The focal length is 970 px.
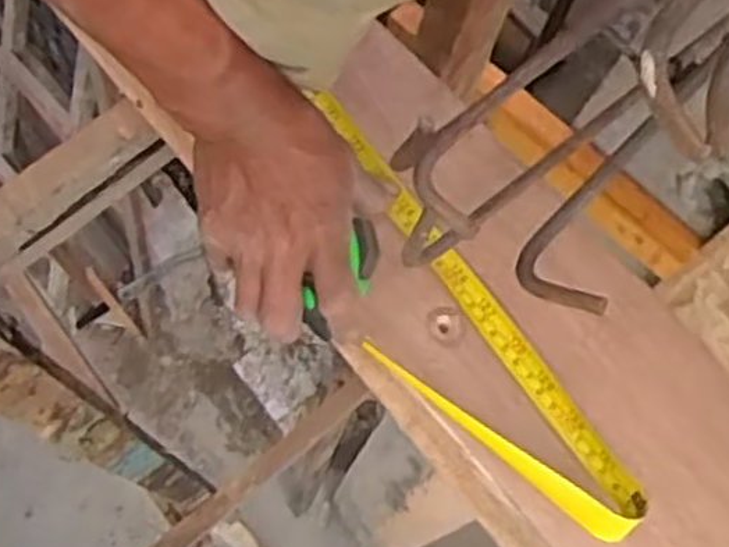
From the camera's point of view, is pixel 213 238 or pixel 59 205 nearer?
pixel 213 238

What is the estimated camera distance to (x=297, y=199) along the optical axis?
0.50 metres

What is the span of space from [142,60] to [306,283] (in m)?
0.14

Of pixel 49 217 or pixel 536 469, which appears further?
pixel 49 217

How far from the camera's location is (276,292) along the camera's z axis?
0.51m

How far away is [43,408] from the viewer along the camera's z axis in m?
0.79

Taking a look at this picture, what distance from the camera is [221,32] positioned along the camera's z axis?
1.476 feet

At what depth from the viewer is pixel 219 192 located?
506 millimetres

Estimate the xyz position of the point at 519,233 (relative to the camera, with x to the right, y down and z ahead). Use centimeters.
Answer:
(8.8, -2.4, 57.8)

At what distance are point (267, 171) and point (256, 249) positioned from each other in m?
0.04

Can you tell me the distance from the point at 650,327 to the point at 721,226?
1.431ft

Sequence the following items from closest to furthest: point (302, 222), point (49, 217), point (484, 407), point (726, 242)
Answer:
1. point (302, 222)
2. point (484, 407)
3. point (49, 217)
4. point (726, 242)

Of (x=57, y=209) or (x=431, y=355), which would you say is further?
(x=57, y=209)

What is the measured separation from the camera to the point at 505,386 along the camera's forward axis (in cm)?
55.2

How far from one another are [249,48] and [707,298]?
0.71 meters

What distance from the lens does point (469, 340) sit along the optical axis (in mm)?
563

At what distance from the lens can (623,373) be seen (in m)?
0.57

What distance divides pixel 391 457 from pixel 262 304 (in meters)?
2.15

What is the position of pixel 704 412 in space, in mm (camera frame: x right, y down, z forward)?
(186, 76, 575)

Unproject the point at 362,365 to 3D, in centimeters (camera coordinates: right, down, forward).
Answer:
(-0.2, 5.5, 59.2)

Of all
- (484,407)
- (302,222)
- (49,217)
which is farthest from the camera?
(49,217)

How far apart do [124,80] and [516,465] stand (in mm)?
359

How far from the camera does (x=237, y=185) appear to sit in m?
0.50
